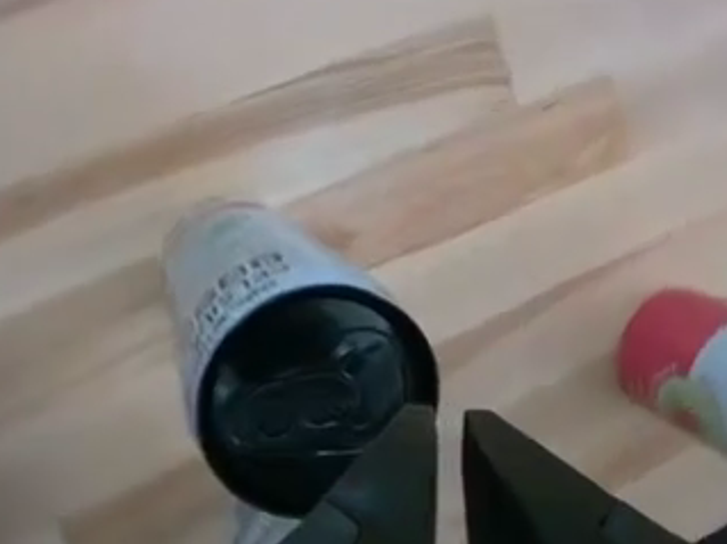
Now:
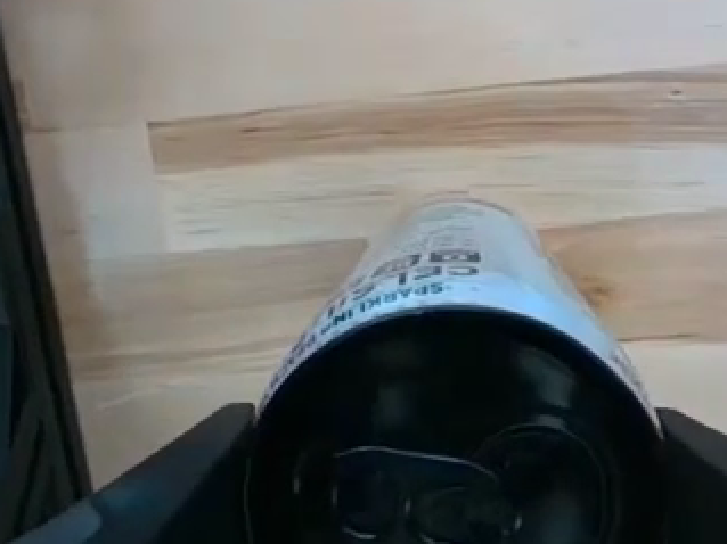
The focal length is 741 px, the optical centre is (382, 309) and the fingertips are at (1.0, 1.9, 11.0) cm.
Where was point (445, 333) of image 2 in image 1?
[282, 308]
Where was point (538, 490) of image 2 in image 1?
[364, 375]
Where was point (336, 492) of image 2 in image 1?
[255, 425]
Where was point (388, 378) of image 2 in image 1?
[260, 347]
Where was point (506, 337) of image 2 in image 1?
[315, 298]
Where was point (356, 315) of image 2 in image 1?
[232, 315]
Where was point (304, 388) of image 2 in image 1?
[217, 370]
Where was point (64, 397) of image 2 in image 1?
out of view
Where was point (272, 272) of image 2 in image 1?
[86, 306]
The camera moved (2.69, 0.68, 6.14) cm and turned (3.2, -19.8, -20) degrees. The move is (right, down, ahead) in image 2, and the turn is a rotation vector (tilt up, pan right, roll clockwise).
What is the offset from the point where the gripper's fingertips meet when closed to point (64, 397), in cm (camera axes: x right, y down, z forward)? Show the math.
Same point in image 1: out of view, so can't triangulate
Estimated depth ~ 25.7 cm
Right of the camera = (x - centre x) * depth / focal length = (64 - 382) * 25.7 / 741 = -11.0 cm
Down from the camera = (y - centre y) * depth / focal length = (397 - 309) * 25.7 / 741 = 3.1 cm
From the fingertips = (right, down, depth) - fingertips = (-11.0, 3.1, 25.7) - (1.0, 1.9, 11.0) = (-12.0, 1.2, 14.7) cm
If I closed now, would that point be between the fingertips? no
